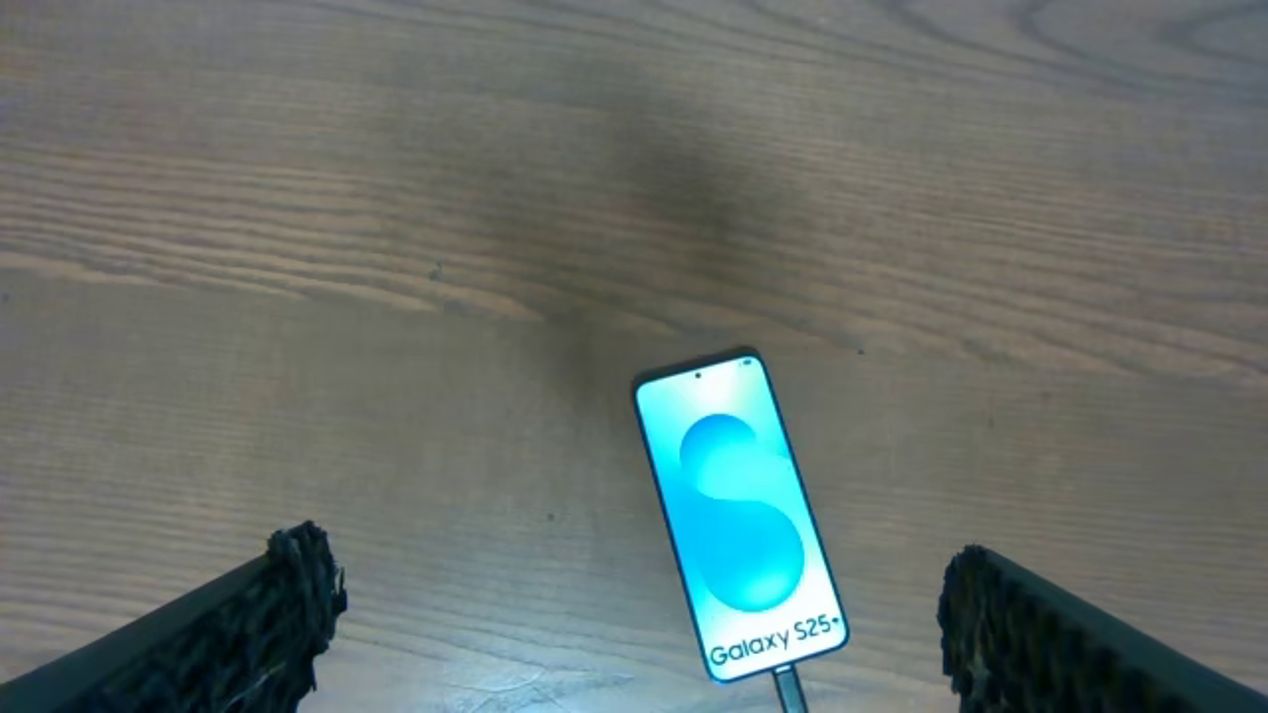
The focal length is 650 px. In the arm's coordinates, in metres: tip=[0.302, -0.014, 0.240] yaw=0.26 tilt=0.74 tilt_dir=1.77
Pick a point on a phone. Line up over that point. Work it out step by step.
Phone: pixel (763, 601)
Spot straight below the gripper: (608, 557)
Error right in the picture ≈ 0.078 m
Error up in the picture ≈ -0.021 m
Picture right, in the arm's axes = (cos(yaw), sin(yaw)) = (cos(0.26), sin(0.26)) = (0.966, 0.257)
Picture up, in the arm's axes = (-sin(yaw), cos(yaw)) = (-0.257, 0.966)
Move = error right · picture right + error up · picture up = 0.078 · (0.966, 0.257) + (-0.021) · (-0.257, 0.966) = (0.081, 0.000) m
Goal = tip + move = (0.302, -0.014) + (0.081, 0.000) = (0.383, -0.014) m
Length of the move = √(0.081² + 0.000²) = 0.081 m
Lined up to begin with (within 0.02 m)? 0.081 ≥ 0.02, so no
